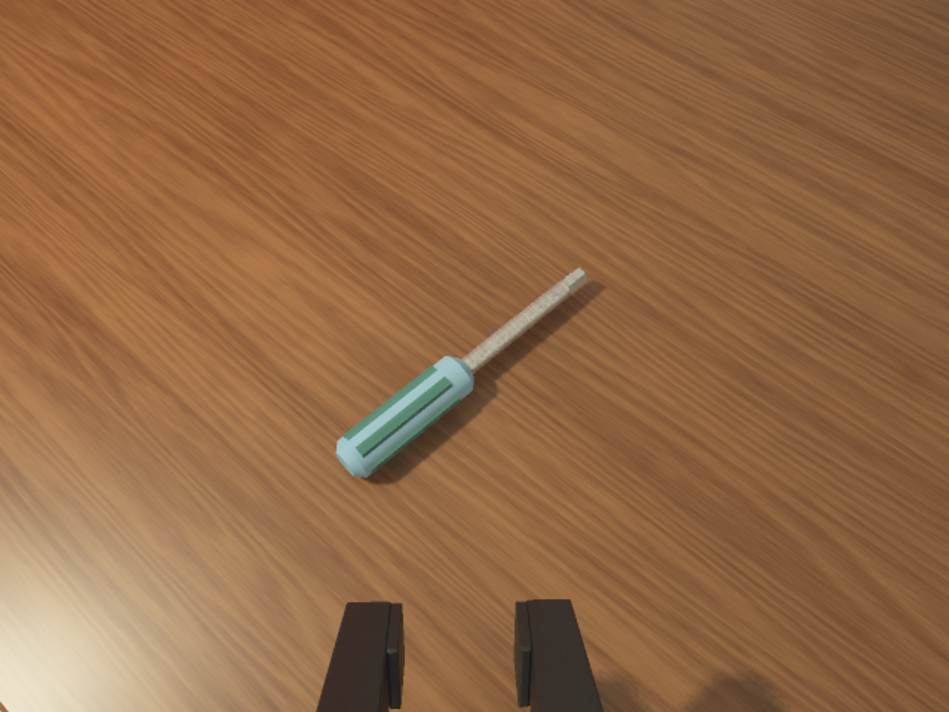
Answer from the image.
If I wanted my jaws lined up with the point at (x=393, y=347), how far would I slide sideways? Answer in centimeters. Count left as positive.
2.4
Measured only along the gripper's pointing direction, how far away from the fingertips is the point at (x=393, y=347)? Answer in centimeters.
13.3
Tell me the sideways offset of the screwdriver relative to the end effector. Answer in centimeters. Positive means left.
0.7
Distance and direction, both horizontal and vertical, from the gripper's aim to the point at (x=688, y=297)? Answer in centimeters. Positive means left and up.
[-9.1, 2.5]
Fingertips to the point at (x=539, y=530), what's the distance? Answer in centimeters.
8.5
The screwdriver: how far in front of the fingers, along the direction the hand points? Answer in centimeters.
10.1
How far ahead of the fingertips is the point at (x=688, y=297), measured along the gripper's pointing direction? Answer in centimeters.
14.9
